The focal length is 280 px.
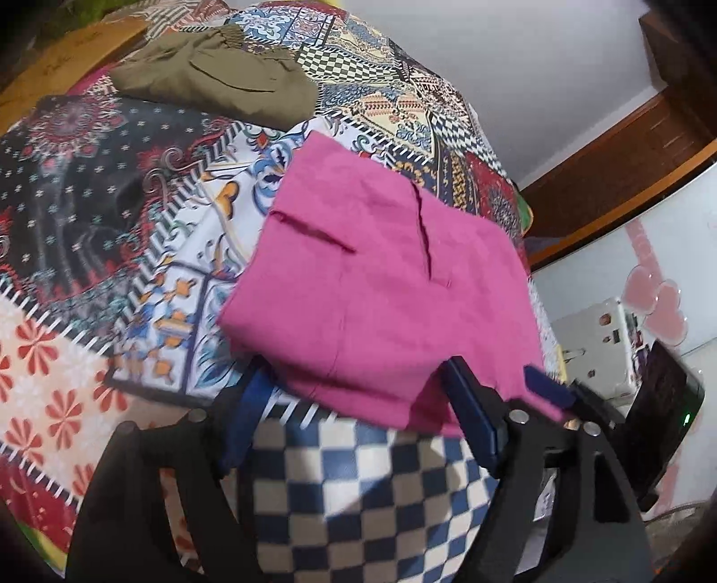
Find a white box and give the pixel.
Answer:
(596,345)

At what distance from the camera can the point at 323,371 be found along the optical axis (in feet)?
0.33

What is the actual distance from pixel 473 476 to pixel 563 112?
230.9cm

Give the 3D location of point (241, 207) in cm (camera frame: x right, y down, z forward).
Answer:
(-7.6, -5.2, 16.0)

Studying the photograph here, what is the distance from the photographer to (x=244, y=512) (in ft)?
0.24

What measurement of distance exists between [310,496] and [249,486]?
0.02m

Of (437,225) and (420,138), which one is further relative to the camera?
(420,138)

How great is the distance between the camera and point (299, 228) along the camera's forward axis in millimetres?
131

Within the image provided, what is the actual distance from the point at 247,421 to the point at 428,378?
0.257 ft

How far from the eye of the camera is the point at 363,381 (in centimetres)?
10.6

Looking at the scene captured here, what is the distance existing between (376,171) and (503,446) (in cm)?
18.4

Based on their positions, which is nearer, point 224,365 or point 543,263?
point 224,365

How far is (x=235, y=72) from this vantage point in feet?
0.73

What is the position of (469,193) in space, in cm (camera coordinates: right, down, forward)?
(14.6, -12.7, 33.3)

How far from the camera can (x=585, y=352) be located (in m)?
0.70

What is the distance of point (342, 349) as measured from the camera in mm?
104

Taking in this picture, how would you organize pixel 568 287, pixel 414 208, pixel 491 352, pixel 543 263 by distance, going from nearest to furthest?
1. pixel 491 352
2. pixel 414 208
3. pixel 568 287
4. pixel 543 263

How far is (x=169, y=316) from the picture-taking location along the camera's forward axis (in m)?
0.11
